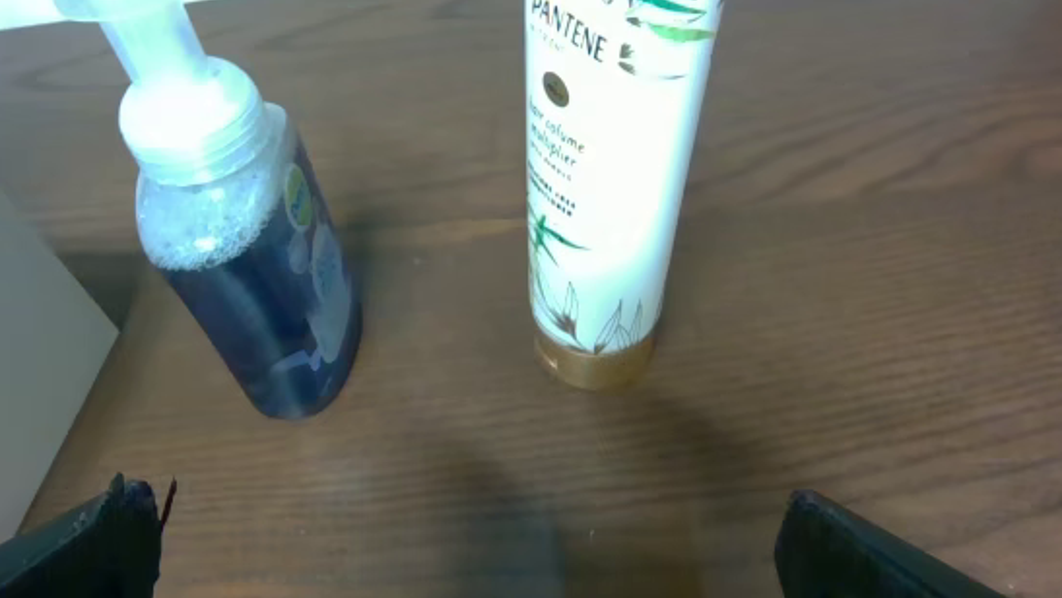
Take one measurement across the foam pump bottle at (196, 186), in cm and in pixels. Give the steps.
True span ≈ 5.7 cm
Edges: (137, 208), (303, 148)
Span in the image = sqrt((303 - 137)^2 + (208 - 148)^2) = 177 px
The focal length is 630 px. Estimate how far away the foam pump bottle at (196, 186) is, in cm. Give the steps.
Distance = focal length * true span / span in the image = 630 * 5.7 / 177 = 20.3 cm
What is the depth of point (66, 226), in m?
0.36
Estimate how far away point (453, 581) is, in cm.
20.9
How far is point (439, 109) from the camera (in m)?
0.39
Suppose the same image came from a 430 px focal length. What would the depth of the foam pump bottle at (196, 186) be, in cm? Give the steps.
Distance = focal length * true span / span in the image = 430 * 5.7 / 177 = 13.8 cm
